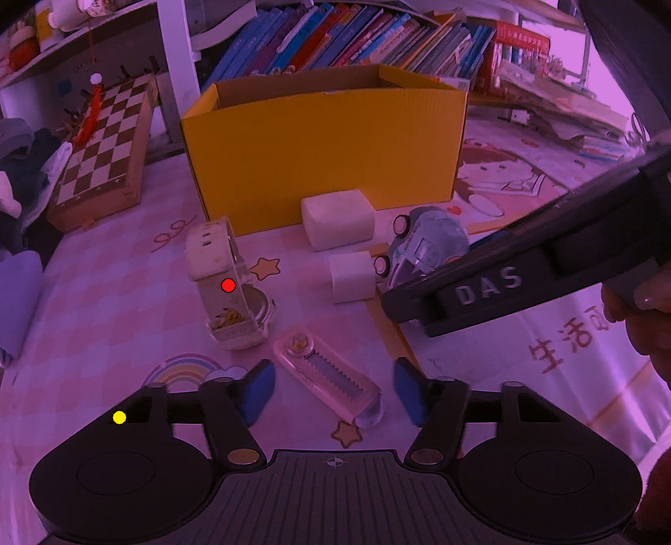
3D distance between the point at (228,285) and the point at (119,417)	82 millimeters.
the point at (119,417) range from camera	69 millimeters.
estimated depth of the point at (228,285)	140 millimeters.
